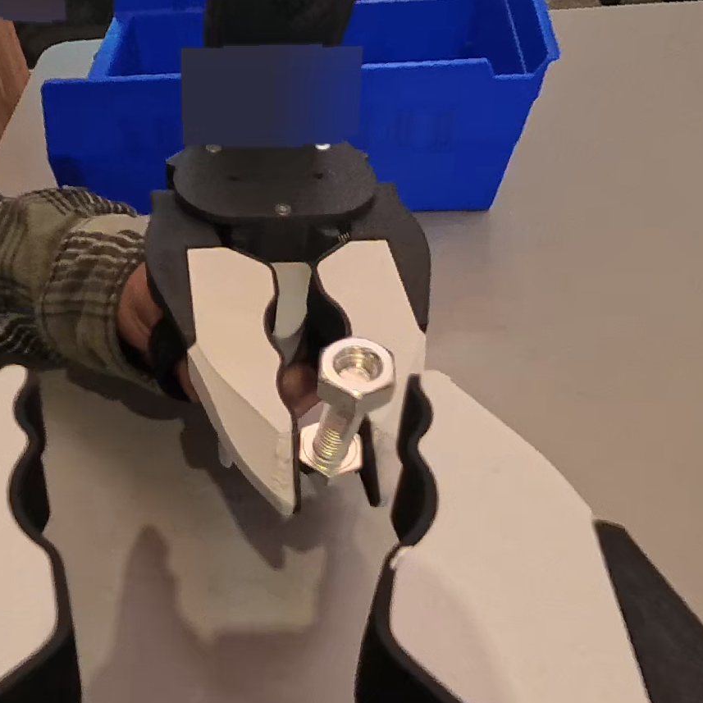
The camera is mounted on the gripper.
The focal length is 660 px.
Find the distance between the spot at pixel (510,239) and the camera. 45 cm
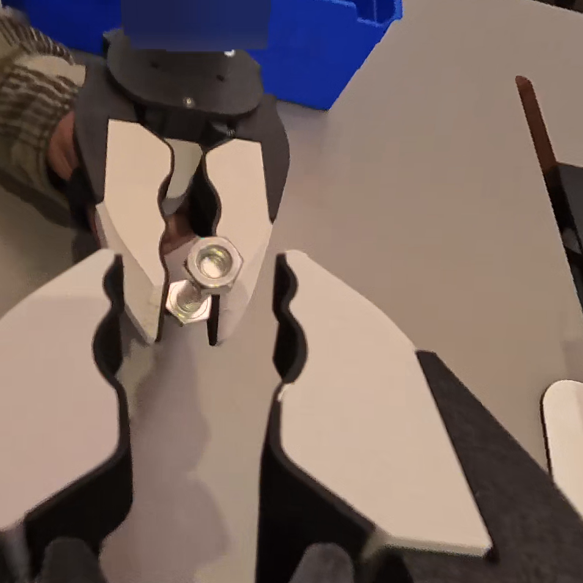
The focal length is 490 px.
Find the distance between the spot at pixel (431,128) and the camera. 50 cm
